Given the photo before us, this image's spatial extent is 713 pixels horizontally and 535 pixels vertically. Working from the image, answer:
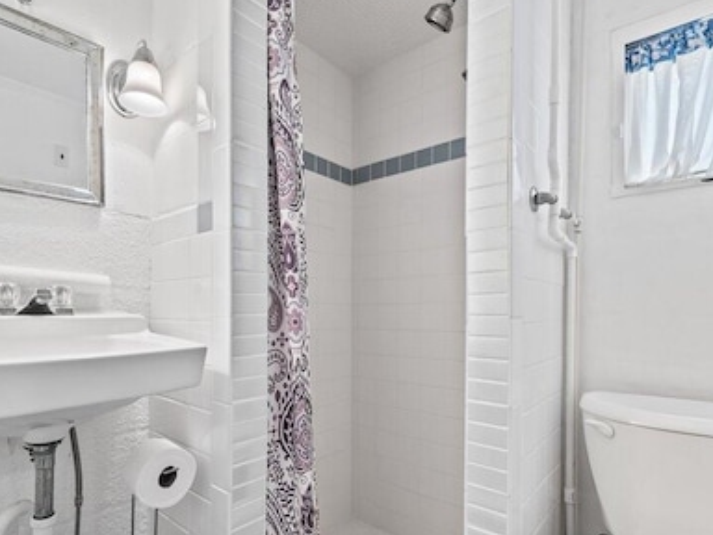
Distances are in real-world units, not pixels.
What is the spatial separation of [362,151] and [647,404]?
1593 millimetres

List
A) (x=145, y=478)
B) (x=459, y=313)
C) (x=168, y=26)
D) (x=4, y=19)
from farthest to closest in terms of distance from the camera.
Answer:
(x=459, y=313) → (x=168, y=26) → (x=4, y=19) → (x=145, y=478)

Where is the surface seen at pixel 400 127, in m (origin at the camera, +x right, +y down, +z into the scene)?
(0.20, -0.63, 2.06)

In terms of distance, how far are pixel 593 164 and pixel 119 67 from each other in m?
1.56

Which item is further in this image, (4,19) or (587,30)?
(587,30)

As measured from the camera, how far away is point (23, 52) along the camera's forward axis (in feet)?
3.90

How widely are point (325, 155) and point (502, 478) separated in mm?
1582

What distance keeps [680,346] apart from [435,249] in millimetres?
918

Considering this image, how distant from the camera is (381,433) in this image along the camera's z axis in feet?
6.48

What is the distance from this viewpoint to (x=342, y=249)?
6.94 ft

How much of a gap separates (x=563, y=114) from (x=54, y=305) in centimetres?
165

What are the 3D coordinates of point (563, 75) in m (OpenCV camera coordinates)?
(0.67, -0.61, 1.48)

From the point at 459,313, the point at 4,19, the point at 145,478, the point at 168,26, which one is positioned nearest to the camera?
the point at 145,478

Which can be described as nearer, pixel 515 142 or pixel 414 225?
pixel 515 142

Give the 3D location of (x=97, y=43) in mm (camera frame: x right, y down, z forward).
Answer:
(-768, -647, 1326)

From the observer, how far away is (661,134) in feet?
4.74

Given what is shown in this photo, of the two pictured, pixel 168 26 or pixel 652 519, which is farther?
pixel 168 26

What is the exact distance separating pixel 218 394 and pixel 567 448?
1.16 metres

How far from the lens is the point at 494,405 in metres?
0.99

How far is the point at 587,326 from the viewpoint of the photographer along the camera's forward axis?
4.90 feet

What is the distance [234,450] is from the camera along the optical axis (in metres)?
1.00

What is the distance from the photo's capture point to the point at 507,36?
1063mm

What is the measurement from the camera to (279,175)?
4.01ft
